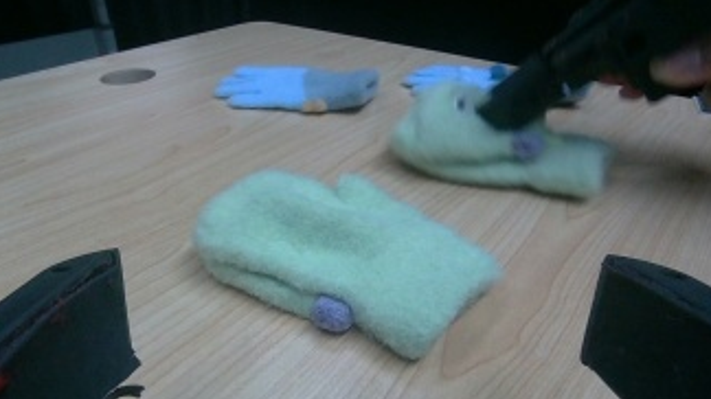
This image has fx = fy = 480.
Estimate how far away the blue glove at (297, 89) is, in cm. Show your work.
Actual span ≈ 12.9 cm
Endpoints: (218, 84), (374, 94)
Span in pixels = sqrt((374 - 218)^2 + (94 - 84)^2) = 156 px
Depth = focal length * actual span / span in pixels = 480 * 12.9 / 156 = 39.7 cm
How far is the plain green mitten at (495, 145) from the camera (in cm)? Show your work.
Actual span ≈ 10.6 cm
Endpoints: (407, 116), (601, 180)
Span in pixels = sqrt((601 - 407)^2 + (180 - 116)^2) = 204 px
Depth = focal length * actual span / span in pixels = 480 * 10.6 / 204 = 24.9 cm
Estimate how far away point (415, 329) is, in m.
0.159
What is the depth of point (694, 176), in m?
0.274
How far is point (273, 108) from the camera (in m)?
0.362
